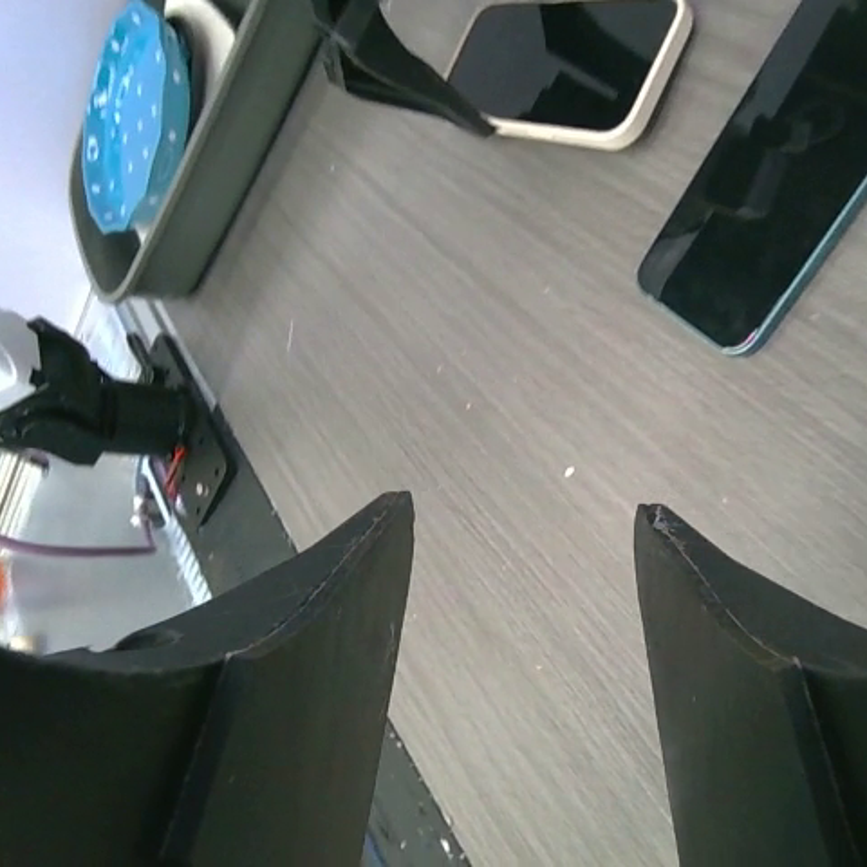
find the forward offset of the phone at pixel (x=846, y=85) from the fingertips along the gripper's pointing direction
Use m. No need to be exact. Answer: 0.20 metres
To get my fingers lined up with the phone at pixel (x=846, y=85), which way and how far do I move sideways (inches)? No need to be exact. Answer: Right by 5 inches
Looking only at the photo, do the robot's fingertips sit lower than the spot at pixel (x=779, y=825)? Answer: No
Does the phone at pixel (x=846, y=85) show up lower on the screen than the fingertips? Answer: No
